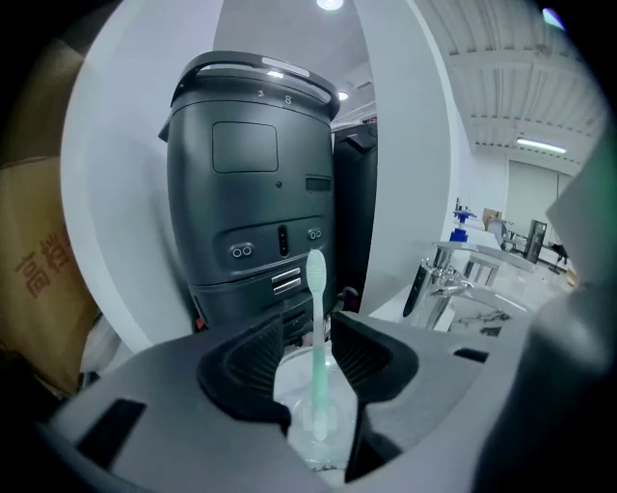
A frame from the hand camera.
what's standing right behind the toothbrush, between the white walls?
a big black machine
Which one is farther, camera-wise: the spot at (x=298, y=190) or the spot at (x=223, y=248)?
The spot at (x=298, y=190).
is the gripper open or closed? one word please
open
Can you tell me which is farther away, the spot at (x=302, y=146) or the spot at (x=185, y=249)?
The spot at (x=302, y=146).
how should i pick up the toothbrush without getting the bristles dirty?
gently, by the handle
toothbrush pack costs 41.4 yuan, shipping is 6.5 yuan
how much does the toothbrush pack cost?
41.4 yuan
